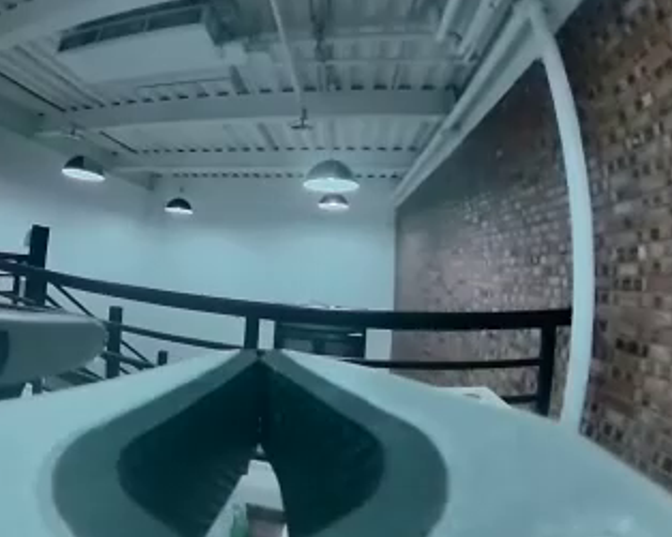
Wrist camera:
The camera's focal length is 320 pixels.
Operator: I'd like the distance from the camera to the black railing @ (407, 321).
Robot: Roughly 151 centimeters
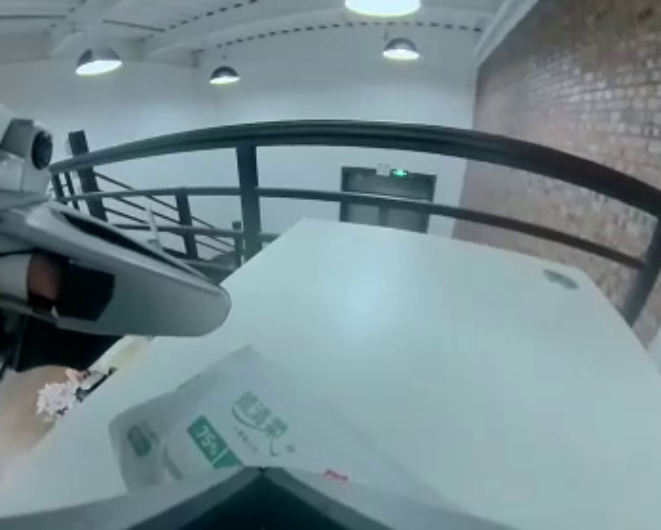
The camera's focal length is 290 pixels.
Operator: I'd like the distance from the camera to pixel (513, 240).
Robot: Roughly 267 centimeters
